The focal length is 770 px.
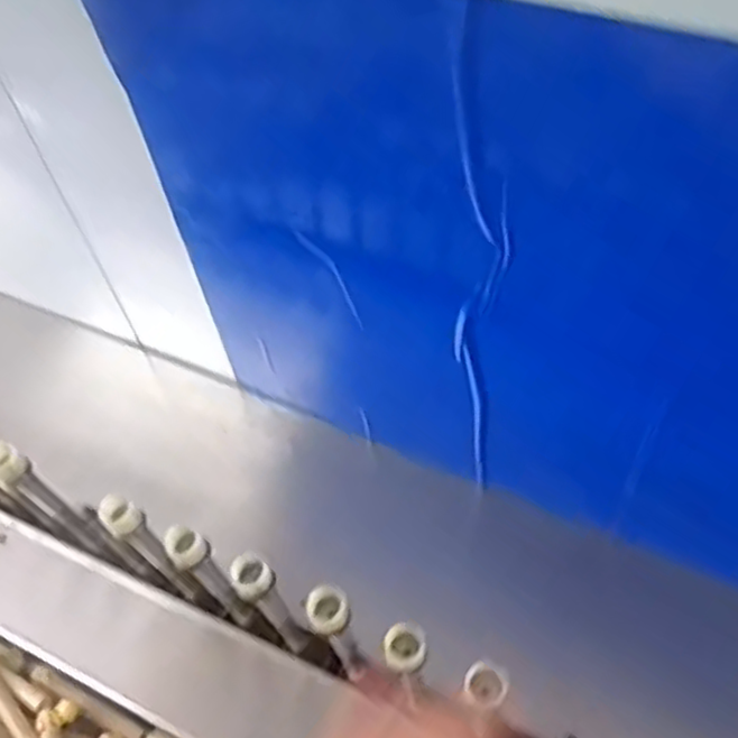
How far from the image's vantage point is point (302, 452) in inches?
31.62

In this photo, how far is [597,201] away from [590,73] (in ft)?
0.422

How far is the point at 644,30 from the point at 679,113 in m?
0.086

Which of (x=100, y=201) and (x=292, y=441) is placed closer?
(x=292, y=441)

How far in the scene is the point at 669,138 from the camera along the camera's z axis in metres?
0.774

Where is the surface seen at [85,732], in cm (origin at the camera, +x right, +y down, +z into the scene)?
(-22.7, 29.2, 61.9)

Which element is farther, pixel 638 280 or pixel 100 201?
pixel 100 201

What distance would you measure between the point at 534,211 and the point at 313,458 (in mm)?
344

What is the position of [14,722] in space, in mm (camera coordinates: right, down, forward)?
(-271, 270, 589)

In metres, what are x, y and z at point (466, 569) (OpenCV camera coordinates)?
(0.101, 0.208, 0.802)

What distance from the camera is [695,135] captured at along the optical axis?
2.523ft

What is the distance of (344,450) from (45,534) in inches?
11.36

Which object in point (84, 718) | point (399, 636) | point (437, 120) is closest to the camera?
point (399, 636)

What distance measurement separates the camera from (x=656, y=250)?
0.825m

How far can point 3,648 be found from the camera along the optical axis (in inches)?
25.94

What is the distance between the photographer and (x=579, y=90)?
0.753m

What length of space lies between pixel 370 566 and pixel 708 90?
58.6 centimetres

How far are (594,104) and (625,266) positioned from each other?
0.578 ft

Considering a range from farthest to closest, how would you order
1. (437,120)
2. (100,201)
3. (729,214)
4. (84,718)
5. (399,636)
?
(100,201), (729,214), (437,120), (84,718), (399,636)

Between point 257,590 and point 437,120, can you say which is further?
point 437,120

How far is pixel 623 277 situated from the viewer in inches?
33.14

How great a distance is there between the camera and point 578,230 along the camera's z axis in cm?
82.1

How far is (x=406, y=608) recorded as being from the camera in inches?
31.92
